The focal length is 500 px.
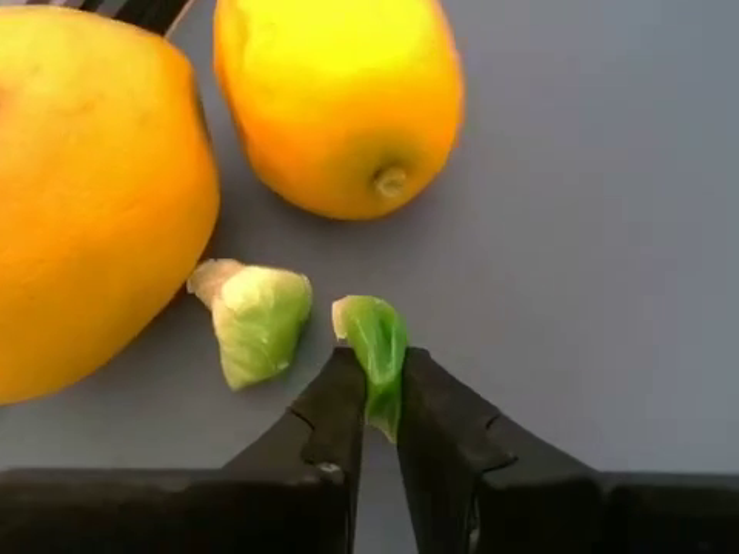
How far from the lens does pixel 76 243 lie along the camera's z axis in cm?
8.3

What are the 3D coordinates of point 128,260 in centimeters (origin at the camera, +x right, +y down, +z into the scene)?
(-4.6, -0.3, 9.1)

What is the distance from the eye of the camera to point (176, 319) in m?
0.131

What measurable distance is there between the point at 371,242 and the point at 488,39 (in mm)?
80

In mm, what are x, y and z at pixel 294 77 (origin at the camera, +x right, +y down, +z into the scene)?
(-15, -39, 98)

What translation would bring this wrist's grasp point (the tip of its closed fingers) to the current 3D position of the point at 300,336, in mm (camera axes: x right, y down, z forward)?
(-21, -5, 18)

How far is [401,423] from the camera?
0.094 m

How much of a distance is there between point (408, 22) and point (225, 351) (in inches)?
3.07

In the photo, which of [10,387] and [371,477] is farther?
[371,477]

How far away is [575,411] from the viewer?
118 millimetres

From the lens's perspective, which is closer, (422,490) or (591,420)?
(422,490)

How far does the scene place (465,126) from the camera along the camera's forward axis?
0.492ft

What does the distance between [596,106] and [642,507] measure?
0.458 feet

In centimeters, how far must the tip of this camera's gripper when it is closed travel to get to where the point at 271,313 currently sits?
2.7

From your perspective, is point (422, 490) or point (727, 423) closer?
point (422, 490)

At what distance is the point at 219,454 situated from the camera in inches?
4.62

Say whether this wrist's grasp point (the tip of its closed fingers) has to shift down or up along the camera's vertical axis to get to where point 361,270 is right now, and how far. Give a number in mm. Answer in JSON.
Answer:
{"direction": "up", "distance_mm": 22}

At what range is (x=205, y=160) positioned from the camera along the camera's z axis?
0.108 meters

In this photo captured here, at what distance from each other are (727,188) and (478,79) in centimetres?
7.5

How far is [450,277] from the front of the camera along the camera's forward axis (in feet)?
0.433

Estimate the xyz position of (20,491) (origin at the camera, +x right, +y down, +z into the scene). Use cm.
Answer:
(-2.5, 1.5, 3.3)

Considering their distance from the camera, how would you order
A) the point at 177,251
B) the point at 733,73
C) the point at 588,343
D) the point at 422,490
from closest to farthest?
the point at 422,490
the point at 177,251
the point at 588,343
the point at 733,73

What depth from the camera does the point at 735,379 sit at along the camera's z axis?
0.120 m

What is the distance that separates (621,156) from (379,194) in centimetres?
7.6

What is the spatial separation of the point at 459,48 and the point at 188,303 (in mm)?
115

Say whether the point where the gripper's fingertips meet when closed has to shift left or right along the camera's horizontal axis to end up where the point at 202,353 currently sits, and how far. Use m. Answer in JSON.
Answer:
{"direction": "left", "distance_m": 0.046}

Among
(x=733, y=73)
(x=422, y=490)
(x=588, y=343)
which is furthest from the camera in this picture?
(x=733, y=73)
